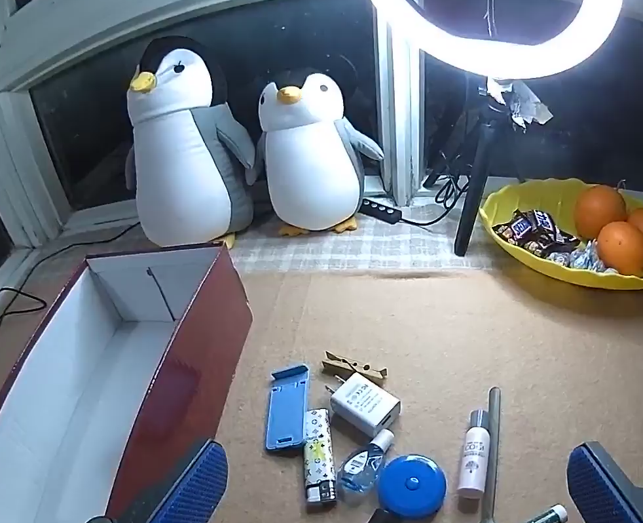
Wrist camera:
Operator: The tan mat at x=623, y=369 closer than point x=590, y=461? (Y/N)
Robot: N
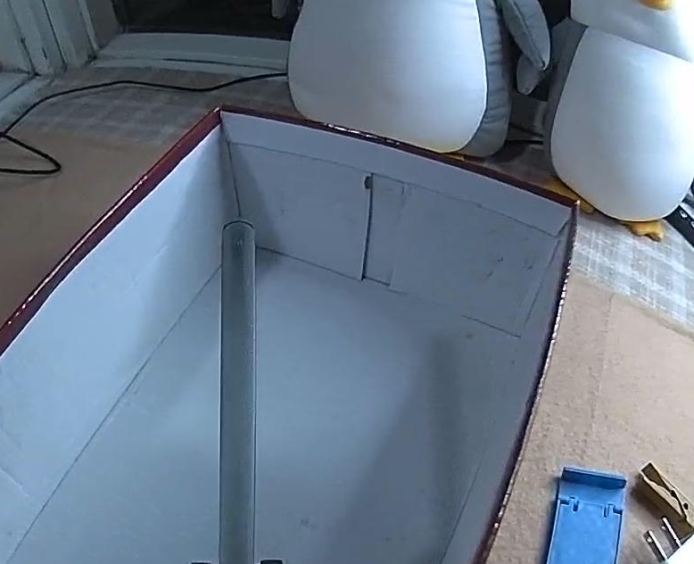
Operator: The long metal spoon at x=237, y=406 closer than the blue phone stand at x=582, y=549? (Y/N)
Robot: Y
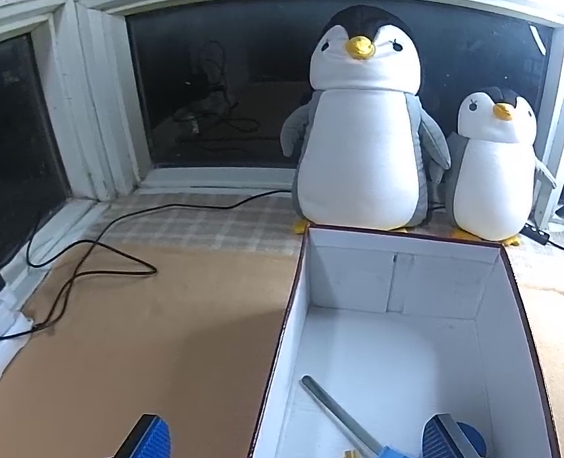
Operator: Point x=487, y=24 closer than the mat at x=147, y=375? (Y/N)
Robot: N
